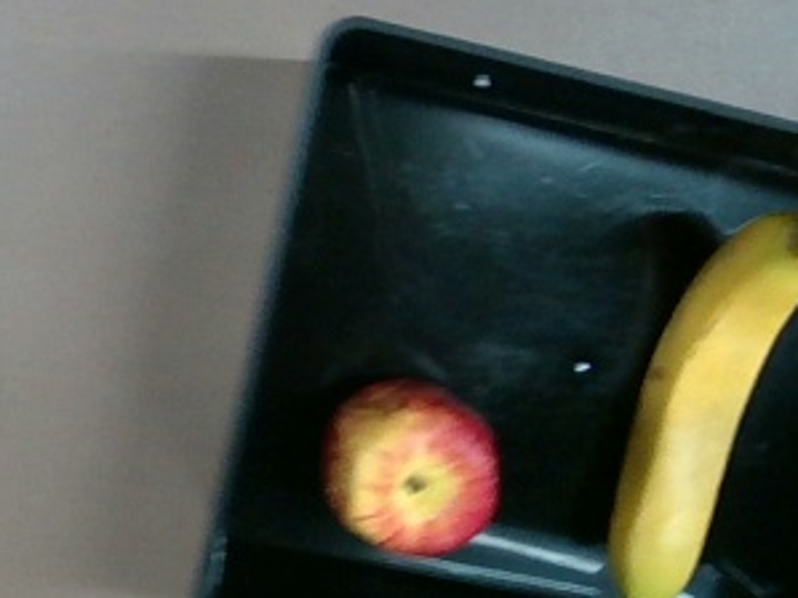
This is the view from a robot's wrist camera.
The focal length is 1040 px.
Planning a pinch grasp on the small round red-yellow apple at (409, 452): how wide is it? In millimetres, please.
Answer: I'd say 72 mm.
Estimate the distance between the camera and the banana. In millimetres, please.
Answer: About 410 mm from the camera.
